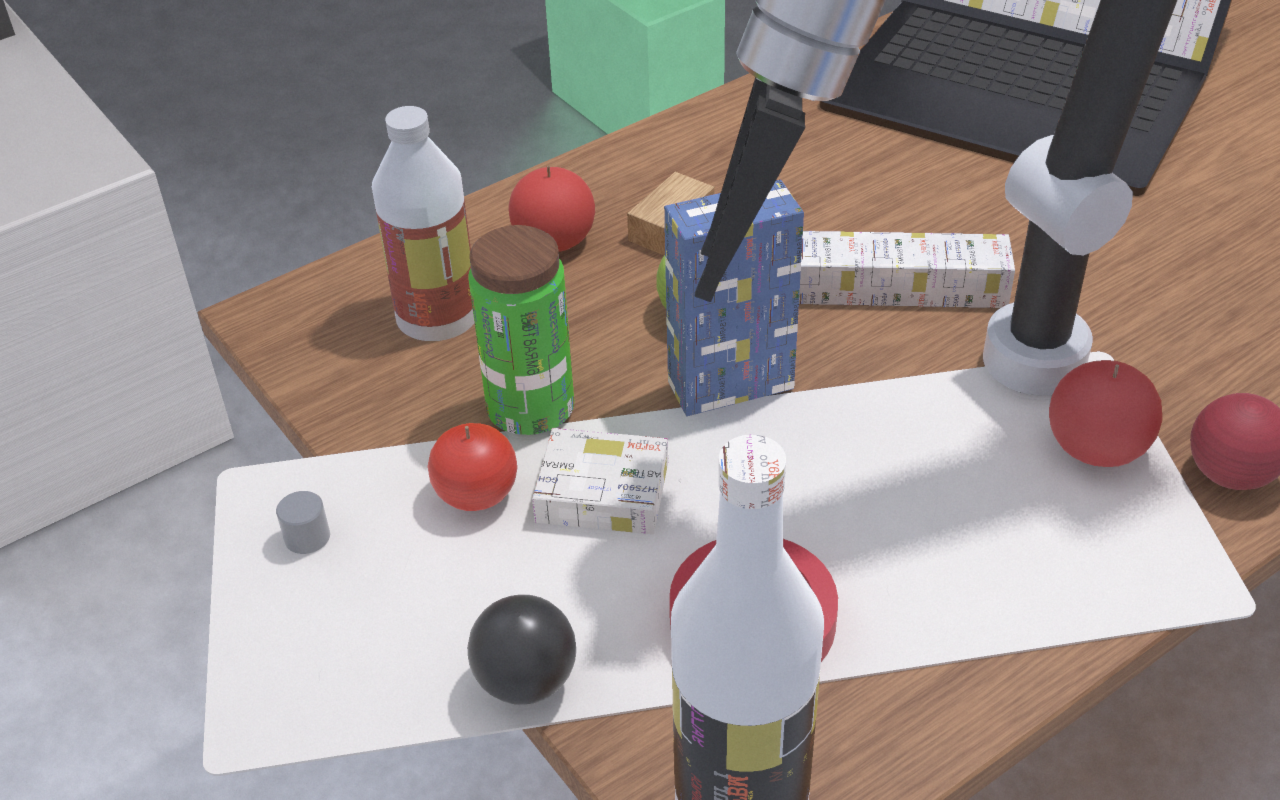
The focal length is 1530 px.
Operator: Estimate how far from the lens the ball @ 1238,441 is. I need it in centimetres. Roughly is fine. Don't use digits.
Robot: One hundred two centimetres.
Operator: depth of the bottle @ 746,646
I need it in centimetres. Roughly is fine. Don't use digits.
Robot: Seventy-three centimetres.
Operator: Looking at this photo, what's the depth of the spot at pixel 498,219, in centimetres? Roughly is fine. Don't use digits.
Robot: One hundred thirty-one centimetres.
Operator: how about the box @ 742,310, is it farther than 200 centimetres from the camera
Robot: No.
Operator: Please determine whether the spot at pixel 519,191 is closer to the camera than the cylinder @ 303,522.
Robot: No.
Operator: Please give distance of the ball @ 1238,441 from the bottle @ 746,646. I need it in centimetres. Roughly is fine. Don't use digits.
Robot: Forty-seven centimetres.
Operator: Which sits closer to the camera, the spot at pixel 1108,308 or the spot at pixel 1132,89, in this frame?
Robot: The spot at pixel 1132,89.
